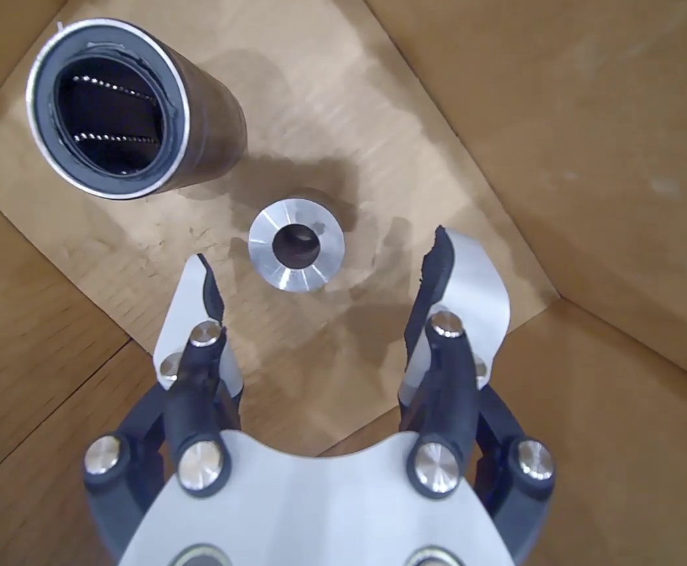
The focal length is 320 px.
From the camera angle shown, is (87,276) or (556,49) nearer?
(556,49)

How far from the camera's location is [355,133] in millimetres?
148

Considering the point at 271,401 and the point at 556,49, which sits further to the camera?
the point at 271,401

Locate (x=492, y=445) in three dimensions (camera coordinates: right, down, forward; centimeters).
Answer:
(3.7, 4.1, 8.1)

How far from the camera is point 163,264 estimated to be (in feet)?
0.551

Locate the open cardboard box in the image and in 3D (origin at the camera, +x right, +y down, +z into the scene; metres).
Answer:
(345, 80), at (0.000, -0.097, 0.139)

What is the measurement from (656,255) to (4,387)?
23.7cm

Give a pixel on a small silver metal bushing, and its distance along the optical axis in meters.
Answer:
(296, 242), 0.129 meters

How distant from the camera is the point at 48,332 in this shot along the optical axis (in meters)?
0.143

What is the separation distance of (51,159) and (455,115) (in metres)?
0.156

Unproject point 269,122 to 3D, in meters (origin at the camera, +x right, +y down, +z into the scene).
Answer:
(-0.038, -0.079, 0.145)

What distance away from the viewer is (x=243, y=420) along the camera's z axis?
208 mm

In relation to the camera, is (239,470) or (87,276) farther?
(87,276)

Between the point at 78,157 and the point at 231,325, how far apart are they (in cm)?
11.7

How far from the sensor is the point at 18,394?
0.120 m

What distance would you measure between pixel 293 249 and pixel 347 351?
3.50 inches

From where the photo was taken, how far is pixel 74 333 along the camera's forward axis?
0.155 m

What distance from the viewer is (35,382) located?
0.419 feet

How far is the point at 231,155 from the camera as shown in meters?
0.132

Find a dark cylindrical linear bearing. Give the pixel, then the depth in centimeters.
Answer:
(121,113), 10.3 centimeters
